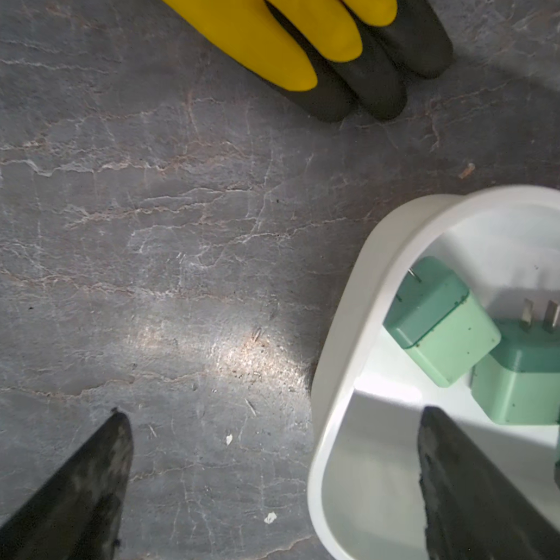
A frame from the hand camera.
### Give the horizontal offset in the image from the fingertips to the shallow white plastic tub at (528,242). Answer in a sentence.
The TCP must translate sideways to align with the shallow white plastic tub at (528,242), by 13.5 cm right.

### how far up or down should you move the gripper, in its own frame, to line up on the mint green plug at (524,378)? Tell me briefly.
Move the gripper 5.1 cm down.

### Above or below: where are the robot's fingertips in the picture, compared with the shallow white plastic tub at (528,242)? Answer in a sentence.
The robot's fingertips appear below the shallow white plastic tub at (528,242) in the picture.

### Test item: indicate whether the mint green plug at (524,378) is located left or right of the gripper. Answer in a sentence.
Relative to the gripper, the mint green plug at (524,378) is on the right.

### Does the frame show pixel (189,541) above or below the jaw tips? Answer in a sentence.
Pixel (189,541) appears below the jaw tips in the frame.

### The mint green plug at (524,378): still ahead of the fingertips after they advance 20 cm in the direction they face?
no

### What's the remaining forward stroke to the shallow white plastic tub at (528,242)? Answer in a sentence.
Moving straight along its axis, the tool tip reaches the level of the shallow white plastic tub at (528,242) after 10.7 cm.

